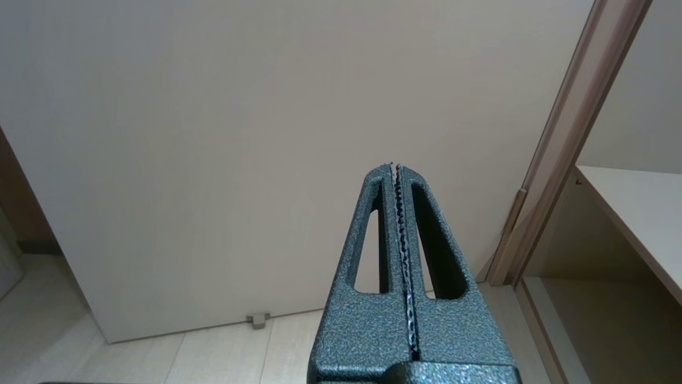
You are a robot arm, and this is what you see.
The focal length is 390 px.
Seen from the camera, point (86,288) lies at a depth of 0.715 metres.
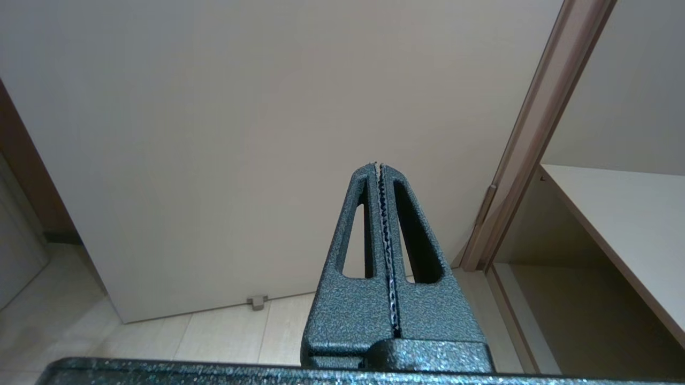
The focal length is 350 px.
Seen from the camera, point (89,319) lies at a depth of 0.830 metres.
